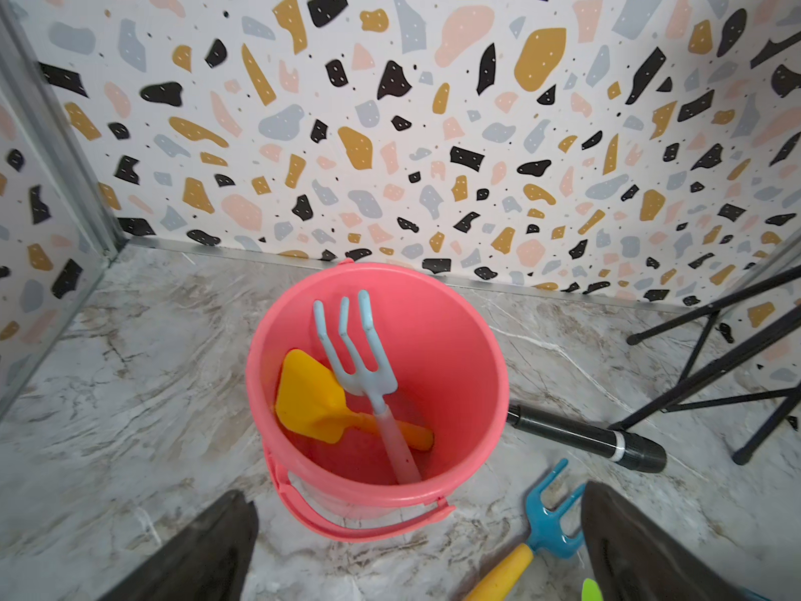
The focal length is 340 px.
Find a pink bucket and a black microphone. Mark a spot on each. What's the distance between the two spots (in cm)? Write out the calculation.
Pink bucket: at (439, 341), depth: about 36.5 cm
Black microphone: at (630, 449), depth: about 43.7 cm
Offset in the image plane: about 28.6 cm
Depth offset = 43.7 - 36.5 = 7.2 cm
Distance = sqrt(offset in the image plane^2 + depth offset^2) = sqrt(28.6^2 + 7.2^2) = 29.5 cm
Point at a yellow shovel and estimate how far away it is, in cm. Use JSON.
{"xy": [312, 409], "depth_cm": 31.9}
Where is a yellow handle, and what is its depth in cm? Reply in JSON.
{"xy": [516, 566], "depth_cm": 34.8}
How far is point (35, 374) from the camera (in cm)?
37.2
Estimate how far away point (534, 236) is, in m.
0.602
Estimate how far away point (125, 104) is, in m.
0.411
